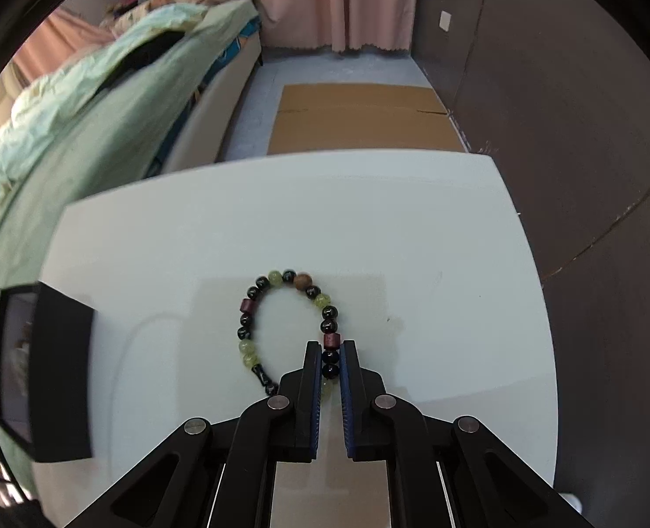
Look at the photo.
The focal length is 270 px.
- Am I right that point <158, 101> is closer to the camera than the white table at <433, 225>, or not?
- no
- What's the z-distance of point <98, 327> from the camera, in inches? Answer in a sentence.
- The distance between the lens and point <98, 327> is 5.7 in.
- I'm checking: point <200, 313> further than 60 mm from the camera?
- yes
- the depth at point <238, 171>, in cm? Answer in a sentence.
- Along the camera's viewing axis, point <238, 171> is 19.1 cm out.
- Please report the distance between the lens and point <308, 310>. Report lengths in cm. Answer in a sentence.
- The camera is separated from point <308, 310> by 14.3 cm.
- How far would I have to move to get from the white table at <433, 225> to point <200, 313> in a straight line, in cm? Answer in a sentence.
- The distance of the white table at <433, 225> from point <200, 313> is about 15.2 cm.
